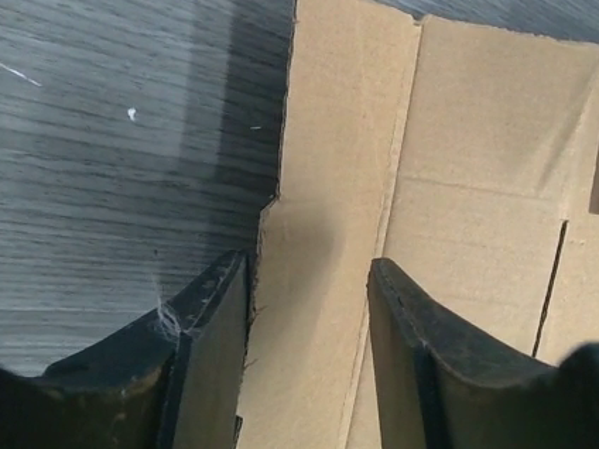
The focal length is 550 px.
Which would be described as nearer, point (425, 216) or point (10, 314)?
point (10, 314)

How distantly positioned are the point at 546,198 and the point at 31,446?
17.4cm

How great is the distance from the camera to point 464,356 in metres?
0.081

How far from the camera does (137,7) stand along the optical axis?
0.140 meters

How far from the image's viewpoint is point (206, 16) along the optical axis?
15.0 centimetres

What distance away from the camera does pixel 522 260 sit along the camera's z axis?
7.40 inches

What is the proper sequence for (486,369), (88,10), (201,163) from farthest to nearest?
(201,163), (88,10), (486,369)

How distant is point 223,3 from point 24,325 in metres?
0.100

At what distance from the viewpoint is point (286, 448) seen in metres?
0.175

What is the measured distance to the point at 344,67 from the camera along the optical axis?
0.148 m

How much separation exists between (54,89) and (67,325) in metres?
0.061

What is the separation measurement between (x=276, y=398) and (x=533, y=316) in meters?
0.097

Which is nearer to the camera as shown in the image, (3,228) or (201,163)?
(3,228)

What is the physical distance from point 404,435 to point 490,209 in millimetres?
108

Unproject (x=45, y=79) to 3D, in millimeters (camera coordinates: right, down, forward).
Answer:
(-61, -35, 133)

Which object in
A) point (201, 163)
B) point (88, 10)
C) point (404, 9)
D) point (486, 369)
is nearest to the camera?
point (486, 369)

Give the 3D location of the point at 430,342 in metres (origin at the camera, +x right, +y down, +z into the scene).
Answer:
(0.020, 0.018, 0.087)

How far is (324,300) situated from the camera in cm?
16.8

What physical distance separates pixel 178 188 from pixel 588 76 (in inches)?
5.25

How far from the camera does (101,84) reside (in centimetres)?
14.0

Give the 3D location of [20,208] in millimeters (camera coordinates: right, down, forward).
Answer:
(-68, -4, 136)

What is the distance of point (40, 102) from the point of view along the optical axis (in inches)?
5.25

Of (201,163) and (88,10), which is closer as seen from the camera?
(88,10)
